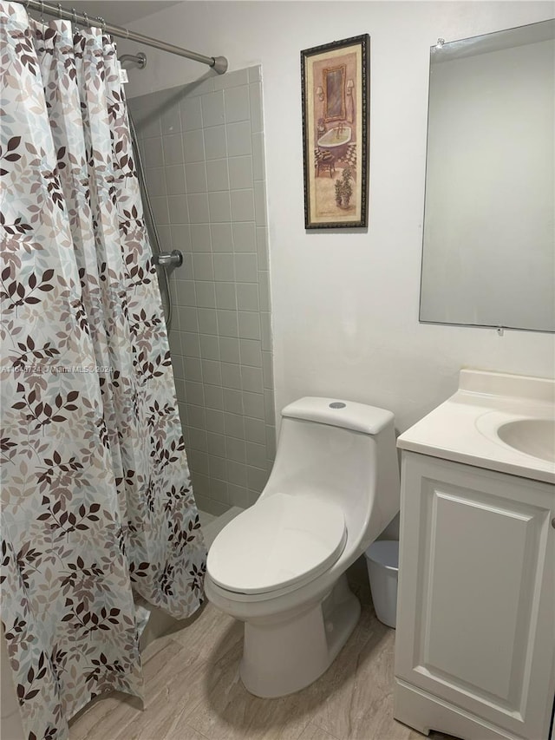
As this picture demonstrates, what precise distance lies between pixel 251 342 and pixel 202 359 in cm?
31

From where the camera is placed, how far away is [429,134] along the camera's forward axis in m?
1.53

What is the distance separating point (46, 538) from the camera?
4.66ft

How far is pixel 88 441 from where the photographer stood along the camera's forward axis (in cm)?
145

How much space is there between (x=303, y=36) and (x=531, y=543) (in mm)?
1609

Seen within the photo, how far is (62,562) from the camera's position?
1.47 metres

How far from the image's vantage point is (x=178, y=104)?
2.04m

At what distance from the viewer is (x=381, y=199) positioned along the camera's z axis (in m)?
1.65

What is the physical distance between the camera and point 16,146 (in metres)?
1.24

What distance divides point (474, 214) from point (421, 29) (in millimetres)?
537

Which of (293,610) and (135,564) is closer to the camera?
(293,610)

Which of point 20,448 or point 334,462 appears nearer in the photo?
point 20,448

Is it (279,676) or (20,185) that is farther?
(279,676)

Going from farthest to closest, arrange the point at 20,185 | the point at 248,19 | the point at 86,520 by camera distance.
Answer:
1. the point at 248,19
2. the point at 86,520
3. the point at 20,185

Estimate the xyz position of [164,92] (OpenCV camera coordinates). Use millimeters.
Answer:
(-449, -1101, 2072)

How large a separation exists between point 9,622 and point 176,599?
0.63 m

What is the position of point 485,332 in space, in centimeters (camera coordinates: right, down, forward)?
(62, -11, 155)

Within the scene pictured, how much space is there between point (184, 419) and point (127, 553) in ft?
2.72

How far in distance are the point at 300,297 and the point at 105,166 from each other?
790 mm

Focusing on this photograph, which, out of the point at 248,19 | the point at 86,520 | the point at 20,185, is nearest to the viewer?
the point at 20,185

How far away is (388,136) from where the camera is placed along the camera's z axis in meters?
1.60

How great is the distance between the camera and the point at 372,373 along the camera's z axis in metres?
1.81

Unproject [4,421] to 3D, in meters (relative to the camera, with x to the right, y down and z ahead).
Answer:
(-0.68, 0.13, 1.29)
